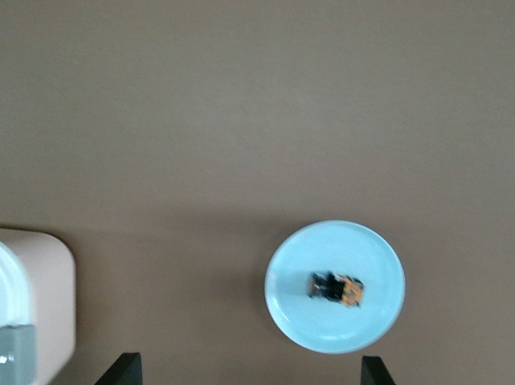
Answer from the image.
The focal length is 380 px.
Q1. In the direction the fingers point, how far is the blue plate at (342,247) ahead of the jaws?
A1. 34.3 cm

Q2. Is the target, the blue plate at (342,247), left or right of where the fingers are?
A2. Right

